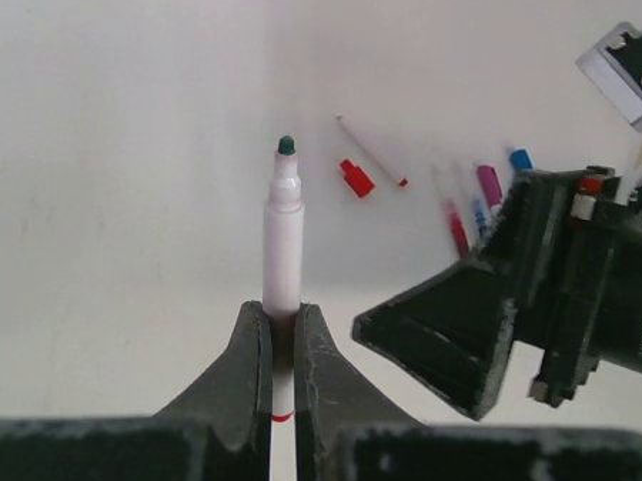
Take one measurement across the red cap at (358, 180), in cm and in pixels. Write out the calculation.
Real size ~ 3.5 cm
Edge pixels: (342, 160), (368, 193)
Size in pixels = sqrt((368 - 342)**2 + (193 - 160)**2) = 42 px
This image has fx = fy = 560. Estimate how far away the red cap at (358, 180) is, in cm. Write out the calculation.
Depth = focal length * real size / size in pixels = 560 * 3.5 / 42 = 46.7 cm
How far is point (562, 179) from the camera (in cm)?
19.7
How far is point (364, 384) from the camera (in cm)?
9.1
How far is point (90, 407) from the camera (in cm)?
34.7
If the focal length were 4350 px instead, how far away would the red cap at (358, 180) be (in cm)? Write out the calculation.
Depth = focal length * real size / size in pixels = 4350 * 3.5 / 42 = 362.5 cm
